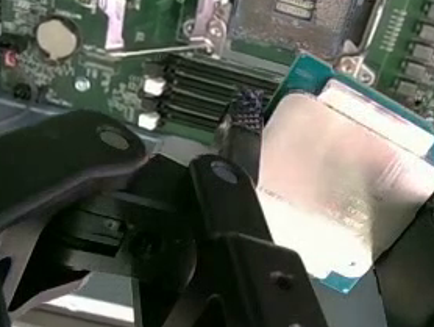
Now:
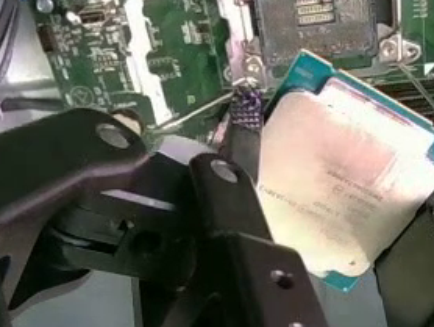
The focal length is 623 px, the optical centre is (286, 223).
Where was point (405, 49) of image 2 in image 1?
[360, 72]
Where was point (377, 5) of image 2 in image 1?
[353, 22]
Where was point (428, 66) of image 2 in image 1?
hidden
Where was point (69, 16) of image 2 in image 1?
out of view
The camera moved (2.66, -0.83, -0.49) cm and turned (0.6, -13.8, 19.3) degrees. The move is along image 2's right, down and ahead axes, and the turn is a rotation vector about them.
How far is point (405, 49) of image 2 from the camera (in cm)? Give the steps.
In image 1: (360, 72)
Lens distortion: small
With the camera's turn undone = (360, 72) rotated by (-0.6, 13.8, -19.3) degrees = (459, 29)
Disparity in x = 459 - 405 = 54 px
Pixels from centre = 459 - 286 = 173 px
Depth = (focal length * move right - pixels from centre * move ahead) / disparity = (623 * 2.66 - 173 * (-0.49)) / 54 = (1657.18 - (-84.77)) / 54 = 1741.95 / 54 = 32.3 cm
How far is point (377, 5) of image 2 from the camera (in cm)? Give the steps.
In image 1: (353, 22)
Lens distortion: small
With the camera's turn undone = (353, 22) rotated by (-0.6, 13.8, -19.3) degrees = (434, -16)
Disparity in x = 434 - 377 = 57 px
Pixels from centre = 434 - 286 = 148 px
Depth = (focal length * move right - pixels from centre * move ahead) / disparity = (623 * 2.66 - 148 * (-0.49)) / 57 = (1657.18 - (-72.52)) / 57 = 1729.7 / 57 = 30.3 cm
